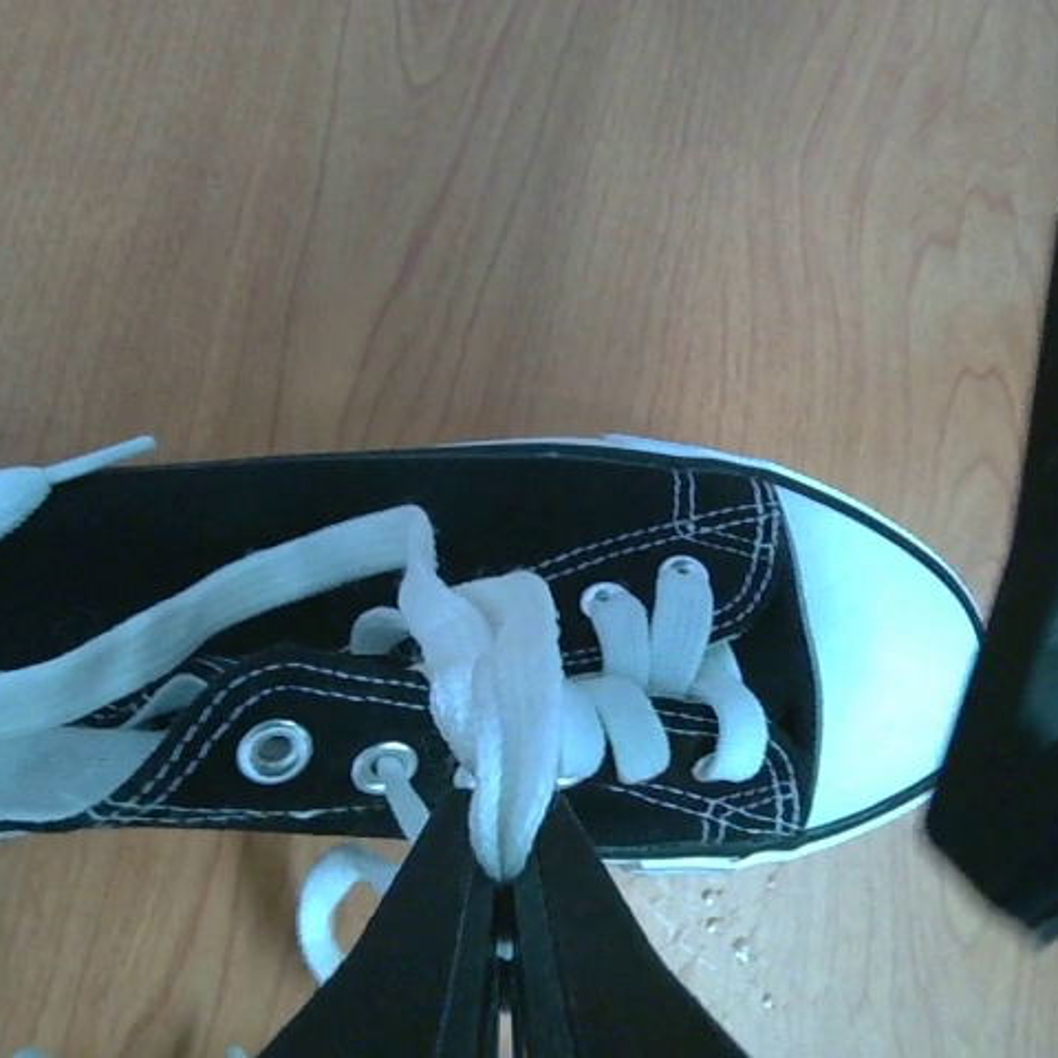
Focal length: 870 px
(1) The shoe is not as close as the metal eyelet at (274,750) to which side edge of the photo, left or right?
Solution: Left
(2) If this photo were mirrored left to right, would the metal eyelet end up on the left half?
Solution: No
